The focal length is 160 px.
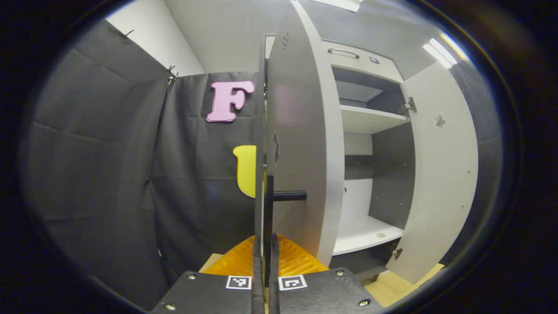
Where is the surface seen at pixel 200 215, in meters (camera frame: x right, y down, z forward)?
(-0.451, 0.394, 0.790)

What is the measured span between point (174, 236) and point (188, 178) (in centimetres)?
47.4

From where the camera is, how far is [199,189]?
2.624 feet

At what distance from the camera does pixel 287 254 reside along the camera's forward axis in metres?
0.101

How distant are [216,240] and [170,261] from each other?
46.9 centimetres

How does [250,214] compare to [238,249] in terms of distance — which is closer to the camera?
[238,249]

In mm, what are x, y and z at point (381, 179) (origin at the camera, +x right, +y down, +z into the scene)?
(467, 114, 603)

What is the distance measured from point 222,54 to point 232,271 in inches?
107.79

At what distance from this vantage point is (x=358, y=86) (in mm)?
521

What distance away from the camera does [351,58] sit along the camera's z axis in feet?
1.296

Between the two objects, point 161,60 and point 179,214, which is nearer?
point 179,214

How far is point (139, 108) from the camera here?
1.939ft

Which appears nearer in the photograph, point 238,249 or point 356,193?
point 238,249

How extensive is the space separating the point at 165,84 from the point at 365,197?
4.829 feet

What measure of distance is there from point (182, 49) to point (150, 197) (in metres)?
2.053

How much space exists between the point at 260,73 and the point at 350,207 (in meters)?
0.720

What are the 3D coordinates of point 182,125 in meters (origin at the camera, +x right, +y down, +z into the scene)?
(-0.580, -0.219, 0.820)

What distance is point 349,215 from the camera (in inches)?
26.23

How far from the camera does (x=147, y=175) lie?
67.2 centimetres

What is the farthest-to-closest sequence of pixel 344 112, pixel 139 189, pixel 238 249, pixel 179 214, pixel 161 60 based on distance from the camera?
pixel 161 60 > pixel 179 214 > pixel 139 189 > pixel 344 112 > pixel 238 249

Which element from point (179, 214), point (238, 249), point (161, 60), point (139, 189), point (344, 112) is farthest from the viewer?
point (161, 60)

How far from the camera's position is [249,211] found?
0.838 meters

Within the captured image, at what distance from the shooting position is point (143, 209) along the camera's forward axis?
587 mm
